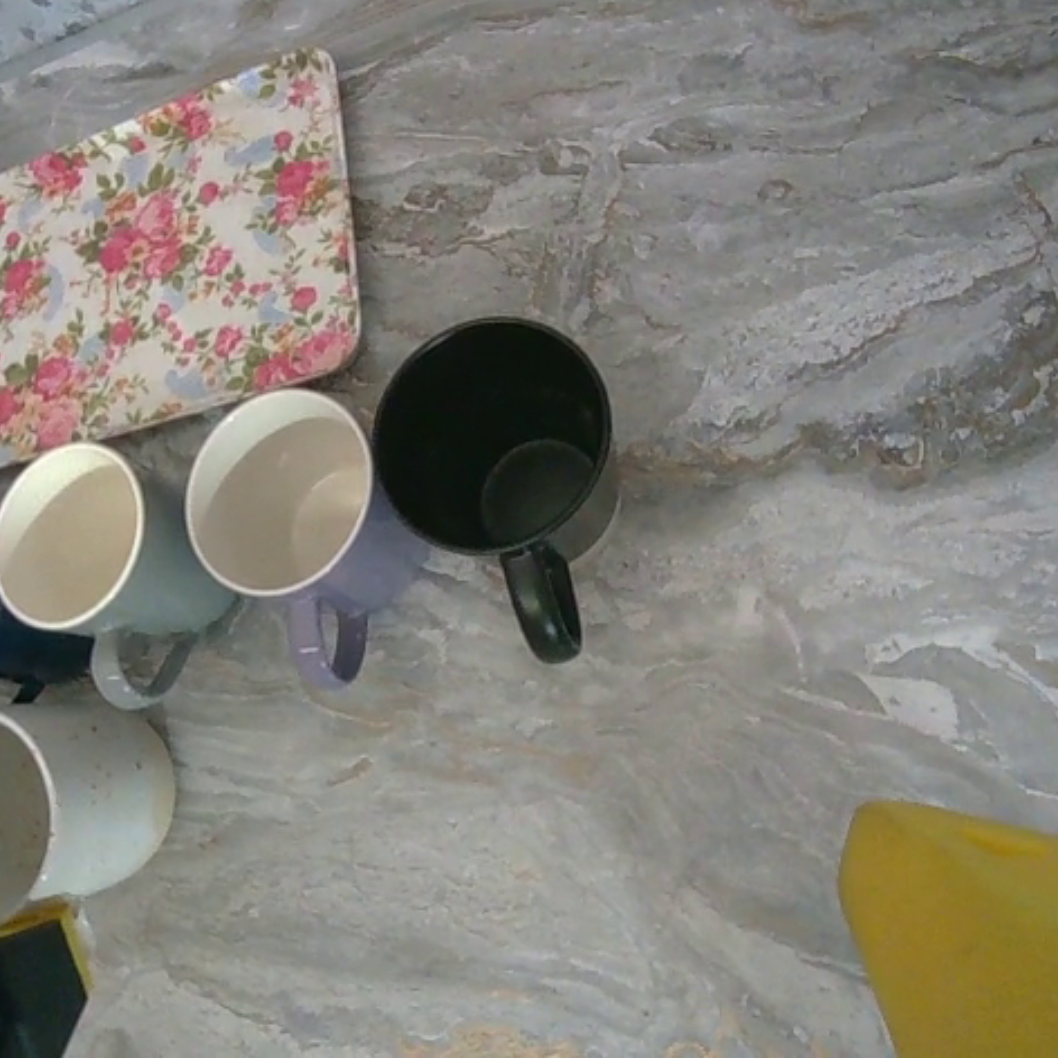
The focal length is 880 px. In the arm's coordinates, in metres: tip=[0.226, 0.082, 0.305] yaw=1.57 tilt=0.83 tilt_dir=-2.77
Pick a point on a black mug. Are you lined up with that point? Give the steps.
Black mug: at (494, 418)
Where the gripper would land if it went straight down: (681, 814)
Offset right in the image ≈ -0.055 m
Offset up in the image ≈ 0.166 m
Image right, in the arm's axes = (cos(yaw), sin(yaw)) = (cos(1.57), sin(1.57)) = (0.001, 1.000)
Image up, in the arm's axes = (-sin(yaw), cos(yaw)) = (-1.000, 0.001)
Move = offset right · image right + offset up · image up = -0.055 · (0.001, 1.000) + 0.166 · (-1.000, 0.001) = (-0.166, -0.055) m
Target = tip + move = (0.226, 0.082) + (-0.166, -0.055) = (0.060, 0.027) m
Distance to move = √((-0.166)² + (-0.055)²) = 0.175 m
Lined up (within 0.02 m)? 0.175 ≥ 0.02, so no
